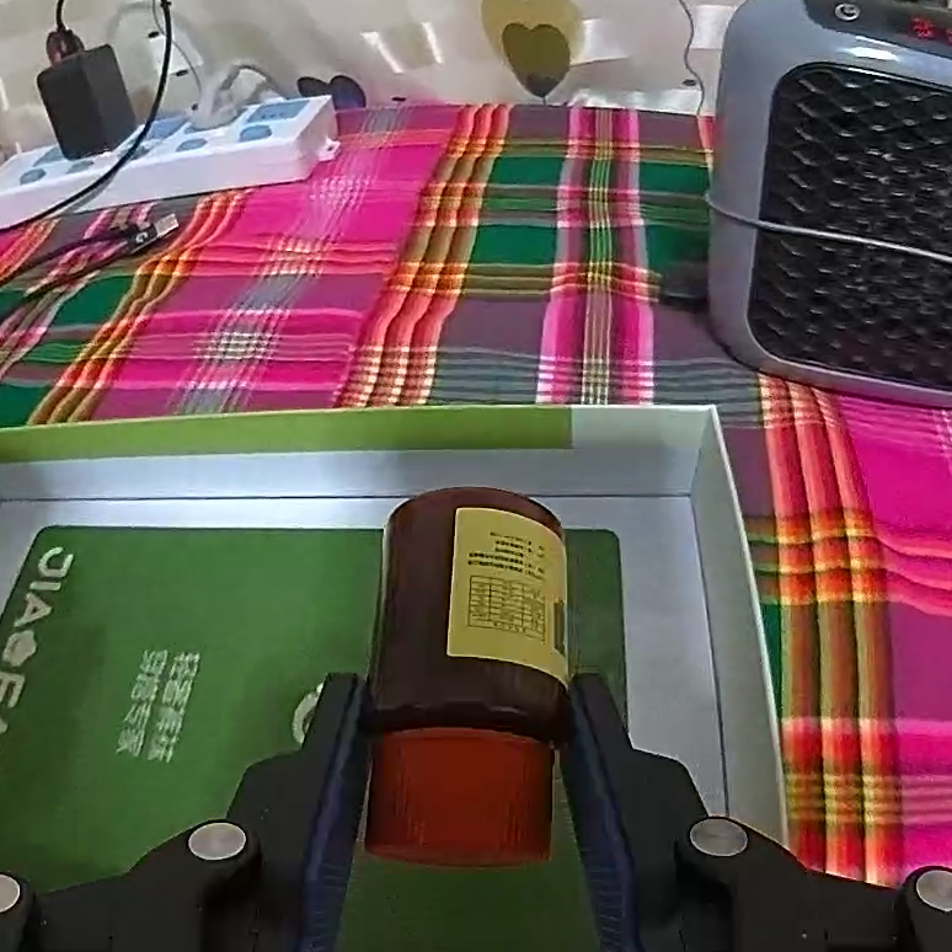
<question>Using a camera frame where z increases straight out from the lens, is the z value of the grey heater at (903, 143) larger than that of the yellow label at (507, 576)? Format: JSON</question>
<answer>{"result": "yes"}</answer>
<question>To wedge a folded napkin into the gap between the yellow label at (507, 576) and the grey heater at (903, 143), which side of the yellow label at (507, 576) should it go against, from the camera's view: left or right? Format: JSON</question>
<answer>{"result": "right"}</answer>
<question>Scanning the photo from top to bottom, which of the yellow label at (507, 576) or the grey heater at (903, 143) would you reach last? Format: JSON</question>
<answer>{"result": "the yellow label"}</answer>
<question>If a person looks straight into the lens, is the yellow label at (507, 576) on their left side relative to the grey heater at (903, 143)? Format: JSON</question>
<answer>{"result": "no"}</answer>
